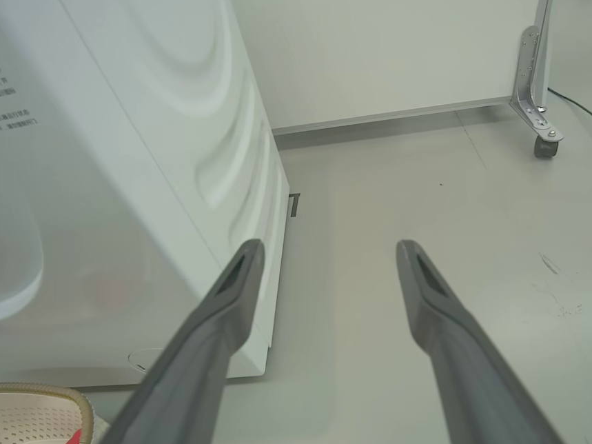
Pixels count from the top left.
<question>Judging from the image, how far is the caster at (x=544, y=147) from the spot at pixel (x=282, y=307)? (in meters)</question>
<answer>0.653 m.</answer>
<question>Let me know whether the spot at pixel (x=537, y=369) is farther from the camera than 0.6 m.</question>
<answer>No.</answer>
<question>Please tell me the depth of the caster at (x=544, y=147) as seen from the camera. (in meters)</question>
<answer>0.706 m.</answer>
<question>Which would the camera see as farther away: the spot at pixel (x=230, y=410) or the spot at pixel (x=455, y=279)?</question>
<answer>The spot at pixel (x=455, y=279).</answer>
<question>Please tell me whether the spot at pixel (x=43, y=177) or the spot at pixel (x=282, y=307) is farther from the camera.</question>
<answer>The spot at pixel (x=282, y=307).</answer>
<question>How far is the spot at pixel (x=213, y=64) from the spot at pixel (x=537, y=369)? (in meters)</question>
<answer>0.597 m.</answer>
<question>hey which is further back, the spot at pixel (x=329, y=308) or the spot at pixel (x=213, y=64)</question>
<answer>The spot at pixel (x=329, y=308).</answer>
